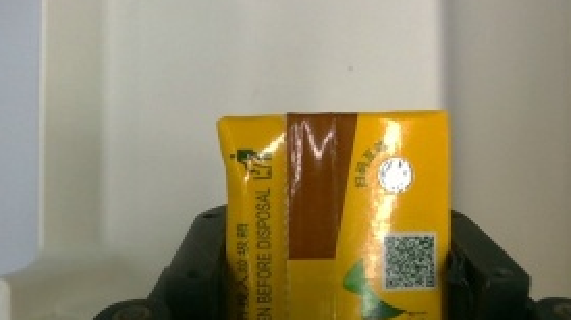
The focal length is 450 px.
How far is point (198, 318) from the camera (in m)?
0.072
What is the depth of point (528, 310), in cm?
7.3
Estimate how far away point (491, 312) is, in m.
0.073
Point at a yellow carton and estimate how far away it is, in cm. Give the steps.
Position in the image: (337, 177)
Edge pixels: (232, 295), (443, 292)
Apparent size = √((443 - 232)² + (295 - 292)²) = 211 px
Actual size ≈ 3.8 cm
Distance = focal length × actual size / apparent size = 450 × 3.8 / 211 = 8.1 cm
